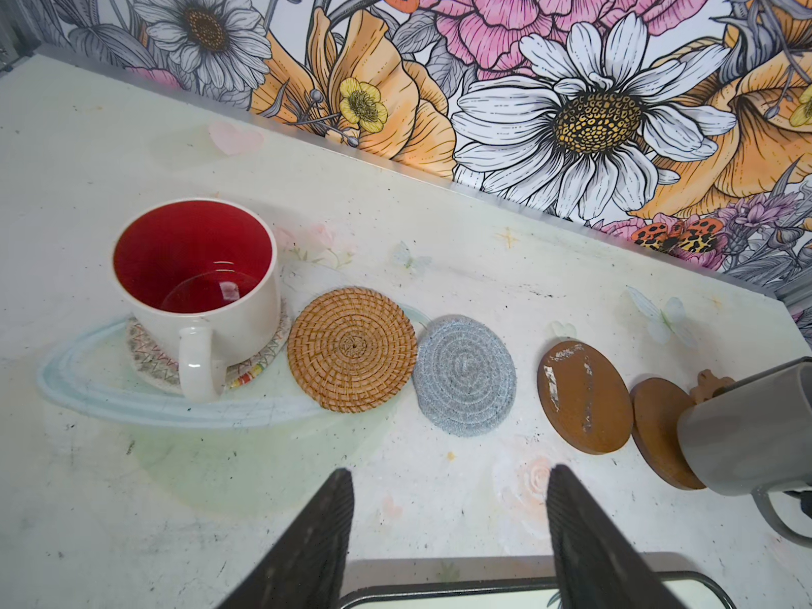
is the gripper right of the brown disc located at x=584, y=396
(Y/N)
N.

After a 100 mm push forward along its pointing axis, is the end effector still shy of the grey woven coaster located at x=466, y=369? (Y/N)
Y.

Check: the basket-like tan woven coaster located at x=351, y=347 lies to the left of the end effector? (Y/N)
Y.

Tell me the distance between the camera and the brown disc located at x=584, y=396.
It's about 351 mm away.

